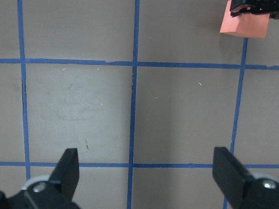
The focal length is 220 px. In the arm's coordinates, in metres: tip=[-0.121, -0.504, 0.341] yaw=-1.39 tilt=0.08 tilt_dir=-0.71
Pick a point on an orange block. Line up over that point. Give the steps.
Orange block: pixel (244, 24)
Where the gripper would land: (129, 91)
Error right in the image ≈ 0.212 m
Error up in the image ≈ 0.130 m
Image right, in the arm's axes = (cos(yaw), sin(yaw)) = (cos(-1.39), sin(-1.39)) = (0.180, -0.984)
Image up, in the arm's axes = (-sin(yaw), cos(yaw)) = (0.984, 0.180)
Move = error right · image right + error up · image up = 0.212 · (0.180, -0.984) + 0.130 · (0.984, 0.180) = (0.166, -0.185) m
Target = tip + move = (-0.121, -0.504) + (0.166, -0.185) = (0.045, -0.689) m
Length of the move = √(0.166² + (-0.185)²) = 0.249 m
Lined up before the move (within 0.02 m)? 0.249 ≥ 0.02, so no
